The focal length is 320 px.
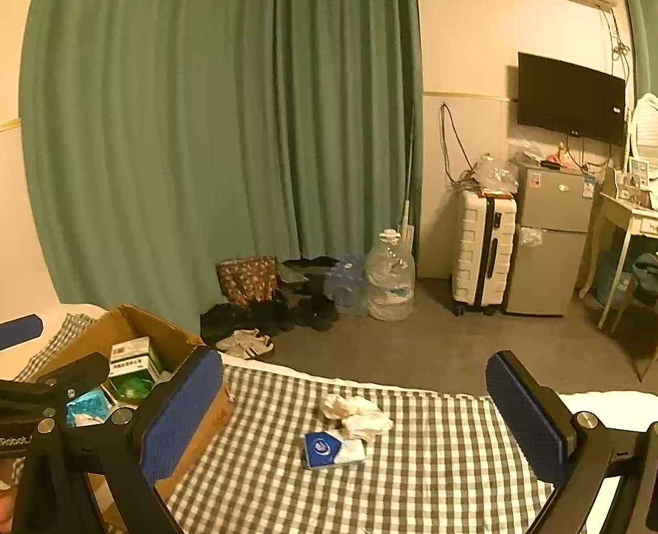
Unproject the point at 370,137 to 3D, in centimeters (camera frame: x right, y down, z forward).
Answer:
(24.0, -77.1, 177.7)

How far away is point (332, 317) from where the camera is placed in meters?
1.61

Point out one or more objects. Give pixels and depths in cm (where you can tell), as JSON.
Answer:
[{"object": "suitcase", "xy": [485, 253], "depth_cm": 139.7}, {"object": "water jug", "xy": [390, 283]}, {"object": "white bed", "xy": [629, 415]}, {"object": "dressing table", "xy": [650, 227]}, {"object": "small fridge", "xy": [547, 247], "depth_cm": 127.3}]

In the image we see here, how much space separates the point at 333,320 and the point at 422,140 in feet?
3.69

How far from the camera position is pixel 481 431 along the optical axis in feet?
1.16

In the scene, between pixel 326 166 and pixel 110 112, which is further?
pixel 326 166

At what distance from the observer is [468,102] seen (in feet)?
4.82

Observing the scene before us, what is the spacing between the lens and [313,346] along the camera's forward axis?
4.767ft

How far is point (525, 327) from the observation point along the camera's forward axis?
140.5cm

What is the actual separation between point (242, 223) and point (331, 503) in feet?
5.37

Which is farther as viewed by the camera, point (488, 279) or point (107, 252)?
point (488, 279)

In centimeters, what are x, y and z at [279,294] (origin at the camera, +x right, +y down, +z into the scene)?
(-25.1, 13.9, 157.9)

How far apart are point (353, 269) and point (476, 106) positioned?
1153mm

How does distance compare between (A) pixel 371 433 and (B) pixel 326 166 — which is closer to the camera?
(A) pixel 371 433

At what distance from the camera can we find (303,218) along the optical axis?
211.5 cm

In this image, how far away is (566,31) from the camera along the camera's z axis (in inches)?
40.14

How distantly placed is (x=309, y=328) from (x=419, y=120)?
128.9 cm

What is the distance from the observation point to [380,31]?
4.863 feet
